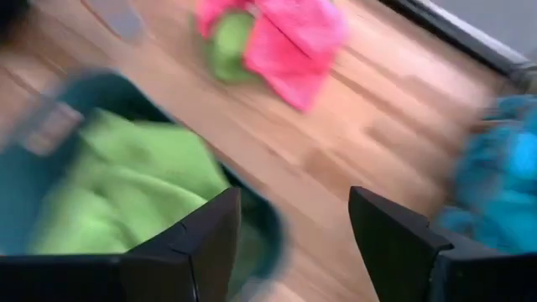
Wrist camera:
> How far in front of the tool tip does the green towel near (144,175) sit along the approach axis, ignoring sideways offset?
Approx. 14.8 cm.
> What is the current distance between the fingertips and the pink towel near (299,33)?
The pink towel near (299,33) is 28.8 cm away.
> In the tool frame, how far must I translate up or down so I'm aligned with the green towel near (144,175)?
Move the gripper 6.3 cm down.
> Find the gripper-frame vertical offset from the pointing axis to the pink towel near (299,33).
It's 7.4 cm up.
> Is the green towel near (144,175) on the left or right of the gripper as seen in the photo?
Confirmed: left.
